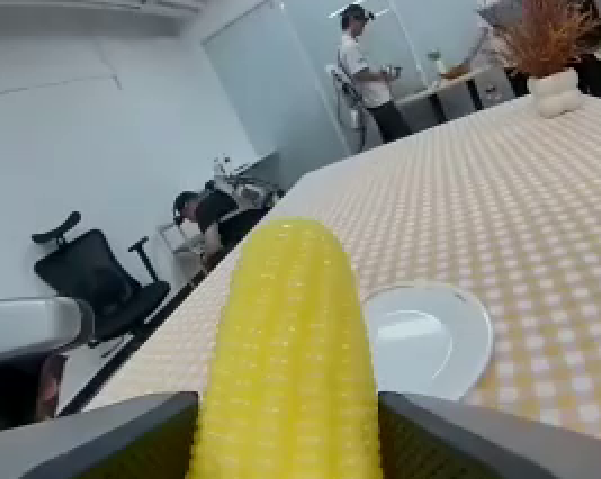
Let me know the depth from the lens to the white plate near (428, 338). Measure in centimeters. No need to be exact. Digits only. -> 24
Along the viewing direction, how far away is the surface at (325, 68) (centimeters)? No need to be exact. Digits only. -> 341
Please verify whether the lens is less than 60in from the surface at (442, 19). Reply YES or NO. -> NO
